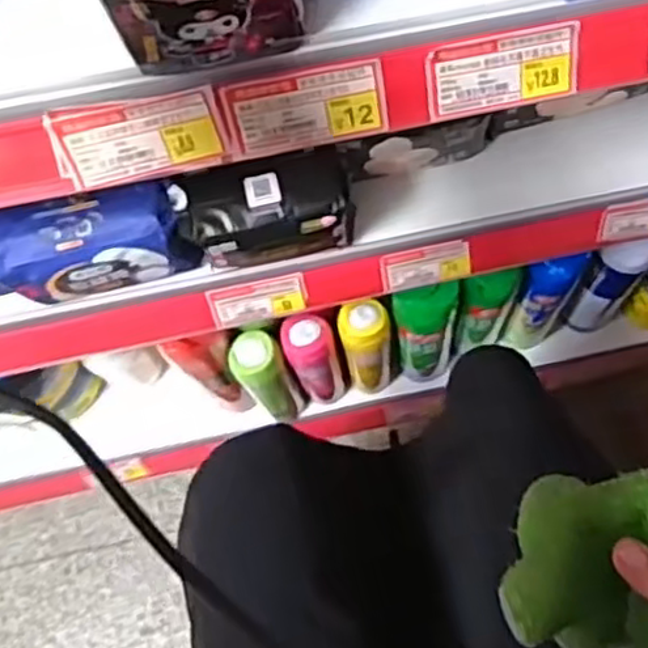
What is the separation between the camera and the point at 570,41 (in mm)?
367

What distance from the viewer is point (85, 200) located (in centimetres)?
54.9

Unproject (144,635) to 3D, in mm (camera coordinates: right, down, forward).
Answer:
(-211, 368, 1047)

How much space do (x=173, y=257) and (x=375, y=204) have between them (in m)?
0.159

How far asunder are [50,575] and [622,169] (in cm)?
82.8

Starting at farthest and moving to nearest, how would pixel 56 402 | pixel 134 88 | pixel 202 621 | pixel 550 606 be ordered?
1. pixel 56 402
2. pixel 202 621
3. pixel 550 606
4. pixel 134 88

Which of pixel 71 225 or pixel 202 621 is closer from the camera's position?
pixel 71 225

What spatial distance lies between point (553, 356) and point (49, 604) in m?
0.682

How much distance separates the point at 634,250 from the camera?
2.506 ft

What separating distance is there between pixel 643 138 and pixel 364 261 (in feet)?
0.877

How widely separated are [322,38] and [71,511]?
33.77 inches

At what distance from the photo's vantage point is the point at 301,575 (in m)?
0.596

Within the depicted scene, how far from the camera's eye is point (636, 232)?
0.635 meters

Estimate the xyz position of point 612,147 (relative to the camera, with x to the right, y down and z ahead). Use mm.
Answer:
(247, -152, 670)

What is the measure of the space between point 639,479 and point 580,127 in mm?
346

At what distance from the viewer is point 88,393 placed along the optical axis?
3.202 ft

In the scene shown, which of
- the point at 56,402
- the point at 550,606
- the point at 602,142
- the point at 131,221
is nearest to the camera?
the point at 550,606

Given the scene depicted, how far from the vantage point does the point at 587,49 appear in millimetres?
370

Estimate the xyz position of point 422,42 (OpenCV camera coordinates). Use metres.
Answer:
(0.047, -0.136, 0.381)

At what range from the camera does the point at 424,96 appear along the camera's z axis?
0.380 m

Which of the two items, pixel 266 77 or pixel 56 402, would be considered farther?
pixel 56 402

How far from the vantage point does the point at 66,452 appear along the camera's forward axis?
1.013 metres

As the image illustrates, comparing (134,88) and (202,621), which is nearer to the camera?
(134,88)
